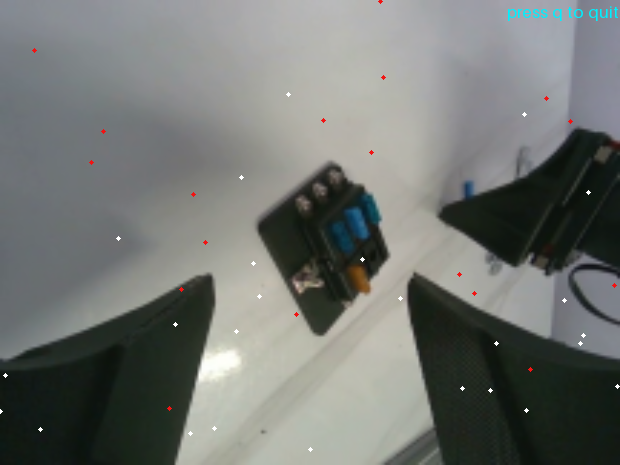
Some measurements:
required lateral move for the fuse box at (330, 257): right
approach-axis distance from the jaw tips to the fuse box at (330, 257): 44 mm
